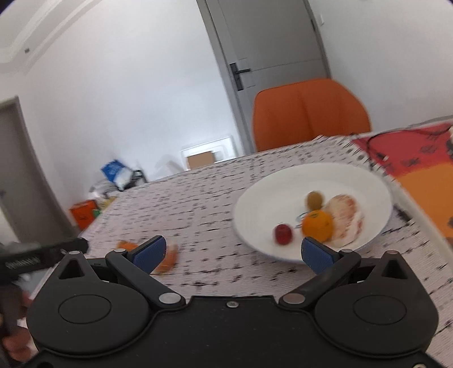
will need to grip the small red fruit, how wide is it
[centimeters] Roughly is fine. Leave out the unit.

2

How far does the camera sit from the kiwi, in centimeters? Roughly is fine. Leave out the unit.

27

How far away from the viewer does the small red fruit sit, in centimeters? Roughly is fine. Leave out the unit.

23

